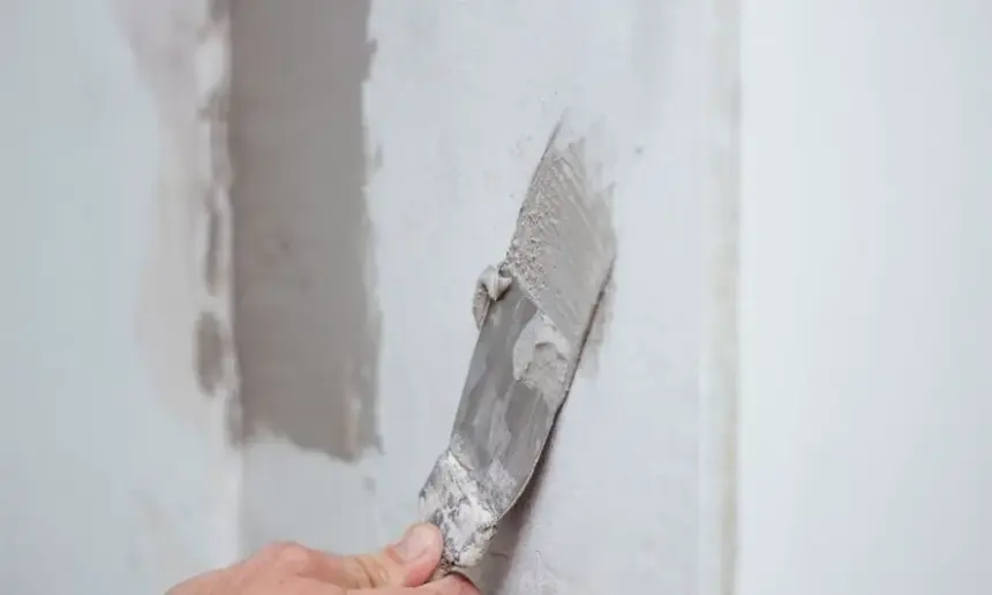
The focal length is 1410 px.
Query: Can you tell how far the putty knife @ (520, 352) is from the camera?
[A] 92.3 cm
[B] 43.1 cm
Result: B
